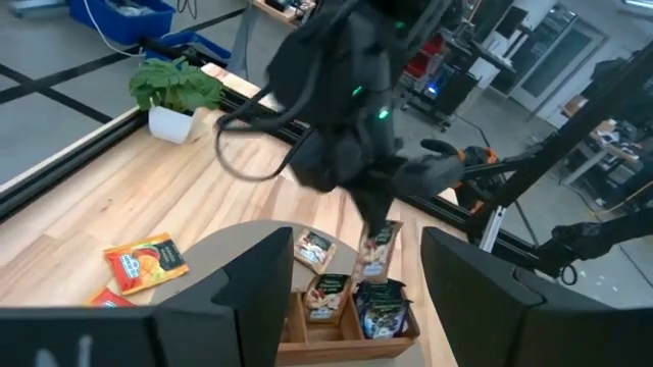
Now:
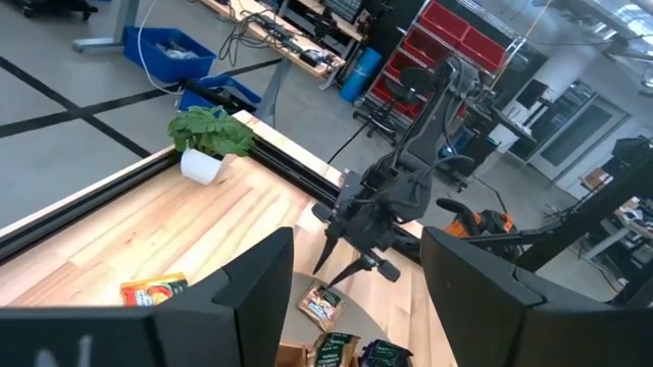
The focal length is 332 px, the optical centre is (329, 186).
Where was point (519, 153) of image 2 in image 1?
[500, 87]
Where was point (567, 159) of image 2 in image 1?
[548, 89]
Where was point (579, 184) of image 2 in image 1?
[559, 112]
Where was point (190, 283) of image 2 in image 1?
[176, 243]
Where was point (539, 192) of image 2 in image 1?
[520, 124]
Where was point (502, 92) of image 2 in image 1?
[481, 23]
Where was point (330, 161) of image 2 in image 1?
hidden
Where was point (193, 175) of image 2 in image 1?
[164, 135]
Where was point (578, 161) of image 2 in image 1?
[557, 89]
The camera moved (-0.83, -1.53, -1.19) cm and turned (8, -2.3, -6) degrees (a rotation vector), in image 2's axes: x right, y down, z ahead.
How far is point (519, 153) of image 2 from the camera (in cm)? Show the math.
Match in image 1: (500, 87)
Lens distortion: small
Without the rotation = (500, 87) rotated by (-8, 2.3, 6) degrees = (519, 153)
Disparity in x = 519 - 519 = 0 px, too small to triangulate
Estimated depth ~ 487.9 cm
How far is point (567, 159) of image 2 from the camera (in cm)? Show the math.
Match in image 1: (548, 89)
Lens distortion: small
Without the rotation = (548, 89) rotated by (-8, 2.3, 6) degrees = (568, 159)
Disparity in x = 568 - 567 = 1 px, too small to triangulate
Estimated depth ~ 471.5 cm
